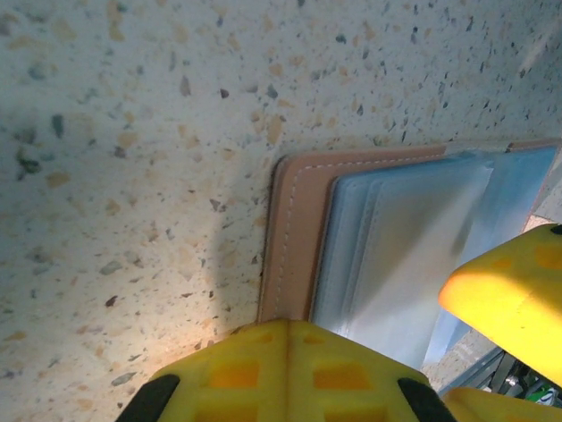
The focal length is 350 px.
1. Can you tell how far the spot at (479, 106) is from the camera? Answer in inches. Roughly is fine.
5 in.
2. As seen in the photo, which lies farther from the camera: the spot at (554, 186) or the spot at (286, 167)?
The spot at (554, 186).
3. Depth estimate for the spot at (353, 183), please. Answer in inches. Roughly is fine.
3 in.
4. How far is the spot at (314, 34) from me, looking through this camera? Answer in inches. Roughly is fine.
3 in.
